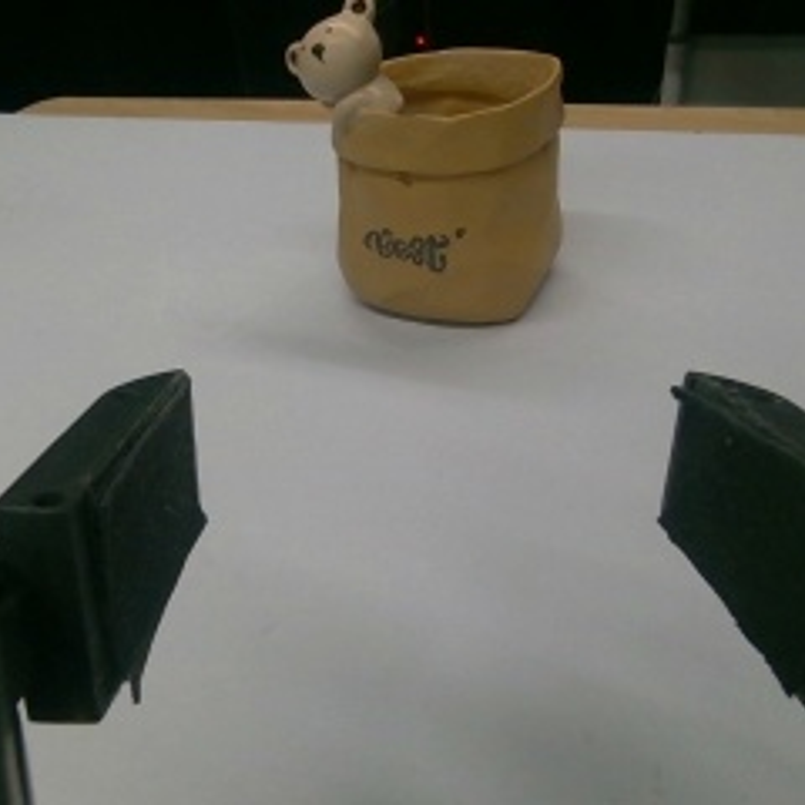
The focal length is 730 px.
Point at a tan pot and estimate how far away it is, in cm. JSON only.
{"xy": [451, 219], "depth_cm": 23.5}
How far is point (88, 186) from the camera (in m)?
0.438
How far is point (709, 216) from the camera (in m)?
0.303
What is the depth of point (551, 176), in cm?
24.4
